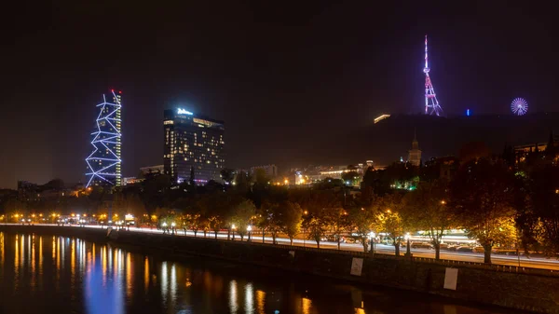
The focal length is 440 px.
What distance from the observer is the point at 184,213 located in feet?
240

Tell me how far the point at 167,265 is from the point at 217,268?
25.8ft

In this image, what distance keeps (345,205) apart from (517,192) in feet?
102

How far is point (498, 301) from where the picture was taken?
1152 inches

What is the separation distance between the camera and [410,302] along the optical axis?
31.1 metres

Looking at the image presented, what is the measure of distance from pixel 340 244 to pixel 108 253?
36729mm

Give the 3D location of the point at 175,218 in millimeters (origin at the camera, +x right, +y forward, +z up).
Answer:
(-17678, 74750, -10464)

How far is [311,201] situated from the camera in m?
59.1

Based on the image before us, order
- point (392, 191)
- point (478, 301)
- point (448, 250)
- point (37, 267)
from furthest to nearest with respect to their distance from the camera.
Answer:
point (392, 191) → point (37, 267) → point (448, 250) → point (478, 301)

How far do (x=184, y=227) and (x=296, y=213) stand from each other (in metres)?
28.7

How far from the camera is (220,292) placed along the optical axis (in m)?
37.2

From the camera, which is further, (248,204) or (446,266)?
(248,204)

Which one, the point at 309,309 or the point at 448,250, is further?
the point at 448,250

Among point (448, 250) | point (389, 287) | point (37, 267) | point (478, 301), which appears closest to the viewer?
point (478, 301)

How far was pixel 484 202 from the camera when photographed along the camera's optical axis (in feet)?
110

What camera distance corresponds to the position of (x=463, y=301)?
30656 mm

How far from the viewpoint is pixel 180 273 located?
1863 inches

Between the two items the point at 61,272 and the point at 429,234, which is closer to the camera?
the point at 429,234

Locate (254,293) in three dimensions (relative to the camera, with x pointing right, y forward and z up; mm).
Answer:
(-2045, 36375, -11264)

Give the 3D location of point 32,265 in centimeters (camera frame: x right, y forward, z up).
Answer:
(-3088, 5484, -1349)

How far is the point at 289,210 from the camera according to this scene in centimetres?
5084

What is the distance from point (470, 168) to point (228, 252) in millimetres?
29875

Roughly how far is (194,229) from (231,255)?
18606 millimetres
